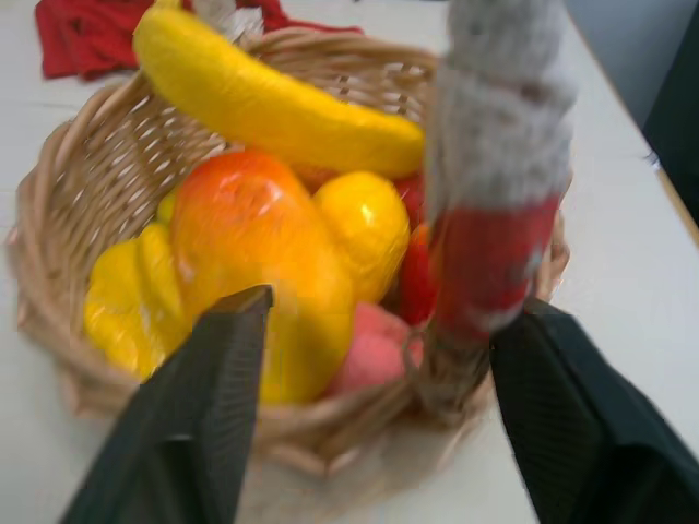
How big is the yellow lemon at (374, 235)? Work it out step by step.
Physical size ≈ 5.3 cm
Opposite edges: (347, 175), (394, 279)
Size in the image = √((394 - 347)² + (279 - 175)²) = 114 px
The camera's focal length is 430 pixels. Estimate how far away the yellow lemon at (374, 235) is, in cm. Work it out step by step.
Distance = focal length · physical size / size in the image = 430 · 5.3 / 114 = 20.0 cm
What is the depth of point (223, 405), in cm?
6.5
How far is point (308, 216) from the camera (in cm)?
16.6
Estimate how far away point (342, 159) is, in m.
0.21
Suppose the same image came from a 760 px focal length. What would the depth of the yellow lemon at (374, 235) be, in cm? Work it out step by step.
Distance = focal length · physical size / size in the image = 760 · 5.3 / 114 = 35.3 cm
